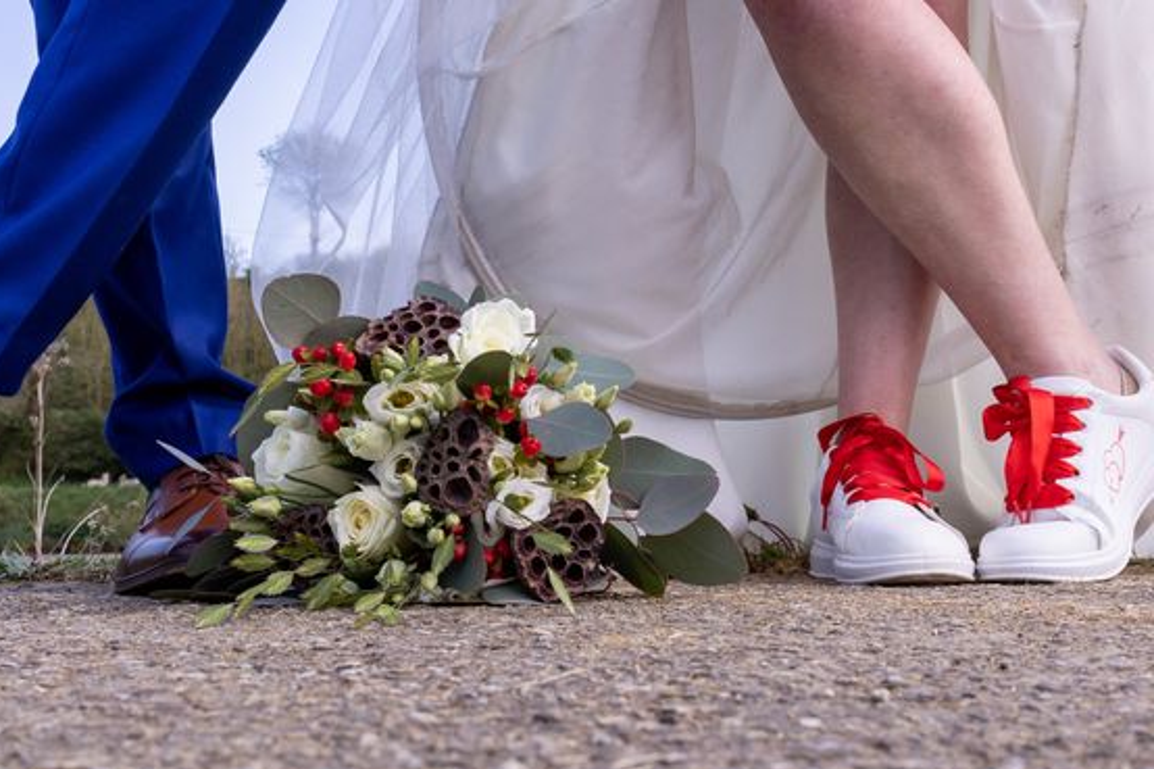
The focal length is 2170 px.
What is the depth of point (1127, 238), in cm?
160.0
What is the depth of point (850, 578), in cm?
143.2
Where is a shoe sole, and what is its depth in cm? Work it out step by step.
Location: (888, 567)
Endpoints: (811, 565), (971, 574)
Span in the image = sqrt((971 - 811)^2 + (574 - 565)^2) = 160 px
True span ≈ 10.4 cm
Distance = focal length * true span / span in the image = 2170 * 10.4 / 160 = 141.1 cm
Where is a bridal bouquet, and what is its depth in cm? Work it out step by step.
Location: (448, 467)
Endpoints: (240, 447), (711, 497)
Span in the image = sqrt((711 - 240)^2 + (497 - 447)^2) = 474 px
True span ≈ 28.2 cm
Distance = focal length * true span / span in the image = 2170 * 28.2 / 474 = 129.1 cm
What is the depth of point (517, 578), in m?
1.28
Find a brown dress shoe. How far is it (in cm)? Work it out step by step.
Location: (171, 528)
Endpoints: (128, 592), (226, 459)
Span in the image = sqrt((226 - 128)^2 + (592 - 459)^2) = 165 px
True span ≈ 10.8 cm
Distance = focal length * true span / span in the image = 2170 * 10.8 / 165 = 142.0 cm
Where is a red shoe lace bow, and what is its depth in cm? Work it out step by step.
Location: (1036, 442)
Endpoints: (1025, 378), (1040, 509)
Span in the image = sqrt((1040 - 1025)^2 + (509 - 378)^2) = 132 px
True span ≈ 8.6 cm
Distance = focal length * true span / span in the image = 2170 * 8.6 / 132 = 141.4 cm
